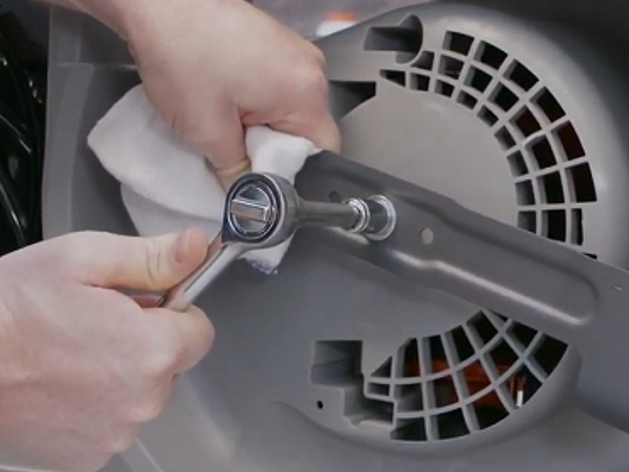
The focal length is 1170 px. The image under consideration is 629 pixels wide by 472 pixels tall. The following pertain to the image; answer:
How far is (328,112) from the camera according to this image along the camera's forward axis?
1.96 feet

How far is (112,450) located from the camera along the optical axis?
0.50 metres

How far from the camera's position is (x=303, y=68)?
0.58 metres

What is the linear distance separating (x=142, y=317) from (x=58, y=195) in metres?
0.20

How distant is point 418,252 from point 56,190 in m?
0.22

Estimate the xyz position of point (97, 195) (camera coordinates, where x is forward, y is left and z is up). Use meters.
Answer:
(0.67, 0.12, 0.02)

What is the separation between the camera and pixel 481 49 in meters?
0.58

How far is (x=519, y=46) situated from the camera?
569 mm

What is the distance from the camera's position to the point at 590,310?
20.2 inches

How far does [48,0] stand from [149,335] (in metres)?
0.25

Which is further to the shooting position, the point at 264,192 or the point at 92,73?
the point at 92,73

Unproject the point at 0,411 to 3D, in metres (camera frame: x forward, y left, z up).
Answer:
(0.48, 0.13, -0.07)

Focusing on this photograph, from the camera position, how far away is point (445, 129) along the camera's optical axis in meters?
0.58

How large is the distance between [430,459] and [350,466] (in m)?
0.05

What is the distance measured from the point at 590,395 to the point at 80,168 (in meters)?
0.31

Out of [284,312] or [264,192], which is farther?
[284,312]

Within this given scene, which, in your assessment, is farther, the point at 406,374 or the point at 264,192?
the point at 406,374

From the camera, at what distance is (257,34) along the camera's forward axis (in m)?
0.57

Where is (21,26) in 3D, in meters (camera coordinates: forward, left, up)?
(0.78, 0.19, 0.14)

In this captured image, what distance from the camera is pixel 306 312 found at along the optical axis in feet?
2.07

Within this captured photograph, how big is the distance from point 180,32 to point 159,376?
0.18 meters
